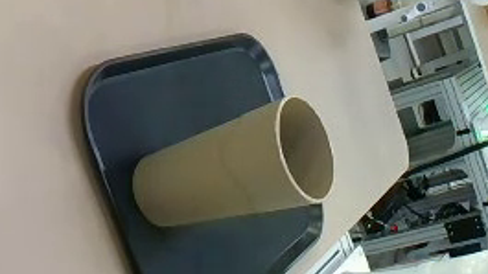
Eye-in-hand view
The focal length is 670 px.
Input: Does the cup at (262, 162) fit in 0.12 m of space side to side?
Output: yes
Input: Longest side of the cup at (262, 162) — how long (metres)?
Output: roughly 0.174 m
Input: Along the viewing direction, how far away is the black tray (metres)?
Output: roughly 0.613 m
